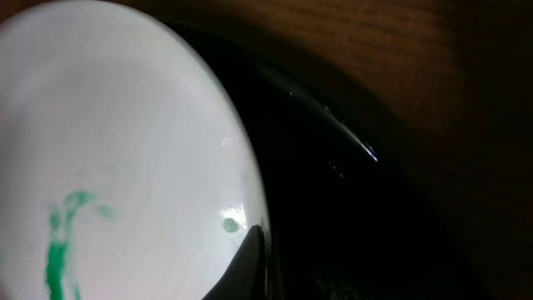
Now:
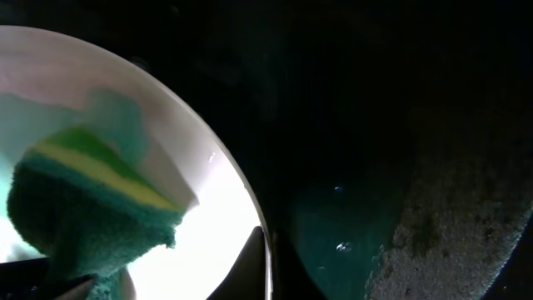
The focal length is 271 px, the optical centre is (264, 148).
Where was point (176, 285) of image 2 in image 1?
out of view
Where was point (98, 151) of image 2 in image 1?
out of view
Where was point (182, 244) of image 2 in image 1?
out of view
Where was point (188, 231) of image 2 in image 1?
out of view
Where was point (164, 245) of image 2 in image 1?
out of view
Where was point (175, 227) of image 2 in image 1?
out of view
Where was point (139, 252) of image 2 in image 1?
out of view
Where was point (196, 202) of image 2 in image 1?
out of view
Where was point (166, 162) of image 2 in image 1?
out of view
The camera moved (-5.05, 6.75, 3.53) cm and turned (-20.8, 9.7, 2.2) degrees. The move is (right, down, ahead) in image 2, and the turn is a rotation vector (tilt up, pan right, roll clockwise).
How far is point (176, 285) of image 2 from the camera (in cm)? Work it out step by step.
In image 1: out of view, so can't triangulate
Depth by eye ≈ 12.7 cm
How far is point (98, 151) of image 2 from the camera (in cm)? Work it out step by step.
In image 1: out of view, so can't triangulate
Depth by eye ≈ 11.4 cm
